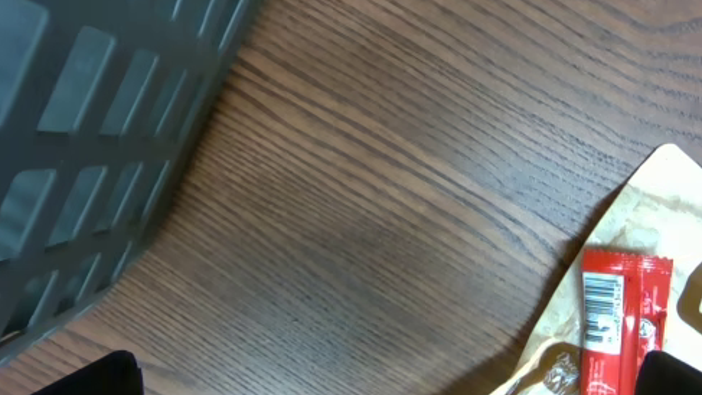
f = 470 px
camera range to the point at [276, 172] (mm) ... 232
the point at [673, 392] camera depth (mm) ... 74
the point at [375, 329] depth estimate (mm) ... 230
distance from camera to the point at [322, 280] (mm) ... 232
